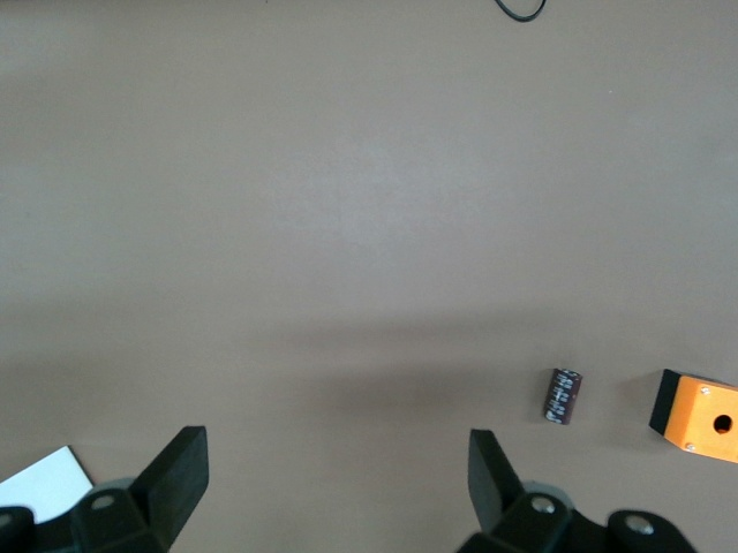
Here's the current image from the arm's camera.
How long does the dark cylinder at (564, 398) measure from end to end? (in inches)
About 2.6 in
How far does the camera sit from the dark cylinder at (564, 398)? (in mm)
About 525 mm
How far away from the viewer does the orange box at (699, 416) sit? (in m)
About 0.484 m
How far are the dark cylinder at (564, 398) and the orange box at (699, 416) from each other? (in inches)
About 5.4 in
